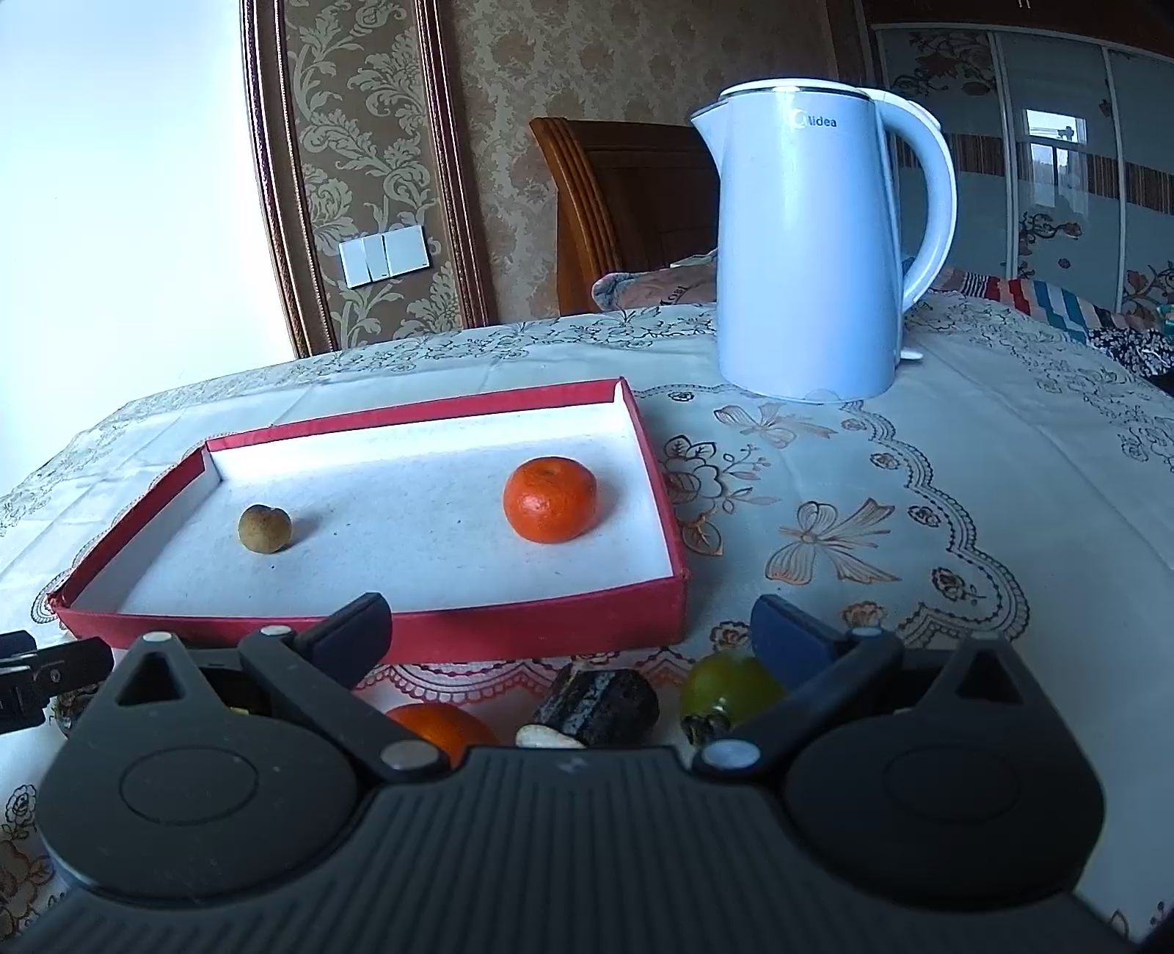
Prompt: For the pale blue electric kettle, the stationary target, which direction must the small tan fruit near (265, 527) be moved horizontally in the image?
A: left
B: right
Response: B

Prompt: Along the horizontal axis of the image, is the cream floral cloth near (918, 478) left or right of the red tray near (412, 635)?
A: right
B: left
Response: A

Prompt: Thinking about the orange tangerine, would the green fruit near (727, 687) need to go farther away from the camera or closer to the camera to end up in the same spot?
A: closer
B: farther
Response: B

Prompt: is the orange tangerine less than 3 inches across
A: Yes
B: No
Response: A

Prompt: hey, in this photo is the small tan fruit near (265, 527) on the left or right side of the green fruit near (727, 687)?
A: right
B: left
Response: B

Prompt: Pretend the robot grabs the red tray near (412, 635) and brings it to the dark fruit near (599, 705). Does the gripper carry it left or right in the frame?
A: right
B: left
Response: A

